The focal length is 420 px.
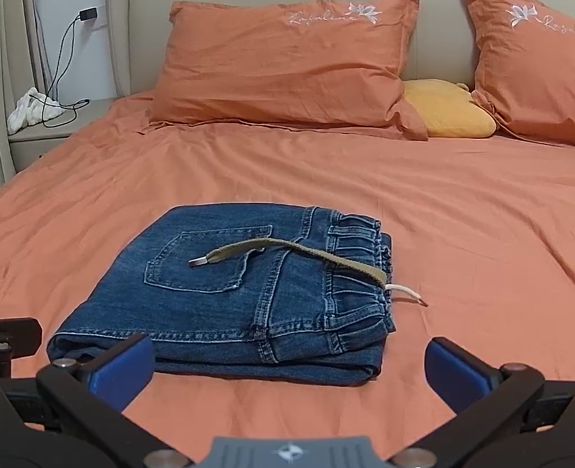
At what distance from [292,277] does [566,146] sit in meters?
0.742

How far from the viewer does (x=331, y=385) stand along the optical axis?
0.351m

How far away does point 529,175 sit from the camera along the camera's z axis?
2.073ft

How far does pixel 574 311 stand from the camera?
387 millimetres

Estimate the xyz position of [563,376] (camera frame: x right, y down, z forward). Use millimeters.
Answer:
(262, 136, 321)

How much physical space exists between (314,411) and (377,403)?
0.054 meters

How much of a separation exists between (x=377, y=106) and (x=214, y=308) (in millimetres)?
607

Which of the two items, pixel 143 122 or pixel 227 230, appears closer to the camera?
pixel 227 230

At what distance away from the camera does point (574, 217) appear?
524 mm

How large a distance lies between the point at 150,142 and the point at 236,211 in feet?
1.542

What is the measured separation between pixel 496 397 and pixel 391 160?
2.248 ft

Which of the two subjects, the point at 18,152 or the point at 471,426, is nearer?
the point at 471,426

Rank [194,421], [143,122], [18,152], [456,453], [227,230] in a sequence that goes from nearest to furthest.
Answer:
[456,453] < [194,421] < [227,230] < [143,122] < [18,152]

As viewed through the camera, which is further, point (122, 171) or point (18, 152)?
point (18, 152)

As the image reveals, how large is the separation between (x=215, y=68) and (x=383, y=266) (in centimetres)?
70.0

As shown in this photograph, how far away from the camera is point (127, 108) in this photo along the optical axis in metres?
1.131

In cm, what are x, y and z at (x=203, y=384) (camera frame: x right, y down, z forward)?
(-7.6, 13.5, 35.8)

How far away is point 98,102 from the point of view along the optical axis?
53.75 inches

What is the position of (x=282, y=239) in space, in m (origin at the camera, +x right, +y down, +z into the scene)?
(-0.005, 0.006, 0.459)

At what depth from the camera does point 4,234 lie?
58.4 centimetres

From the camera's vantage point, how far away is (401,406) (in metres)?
0.327

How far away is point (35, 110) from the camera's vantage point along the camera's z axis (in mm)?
1288

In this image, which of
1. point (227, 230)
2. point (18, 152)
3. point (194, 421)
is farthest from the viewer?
point (18, 152)
